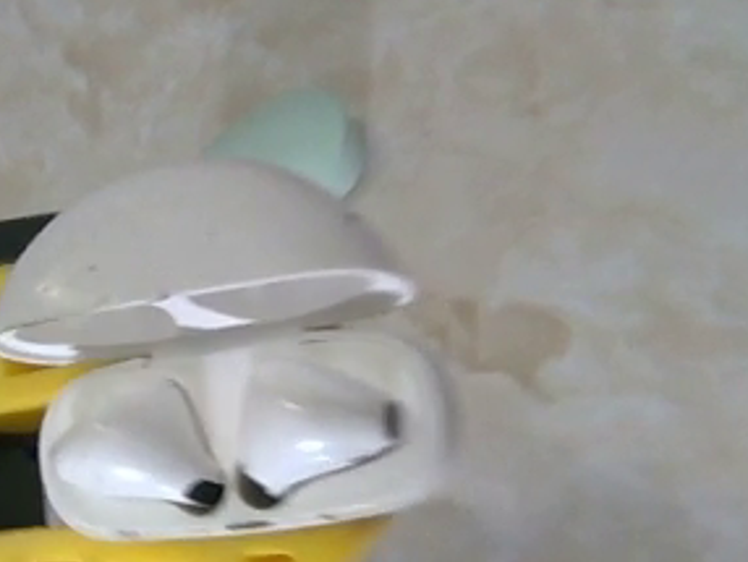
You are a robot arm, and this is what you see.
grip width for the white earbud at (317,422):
0.6 in
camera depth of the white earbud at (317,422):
4.2 in
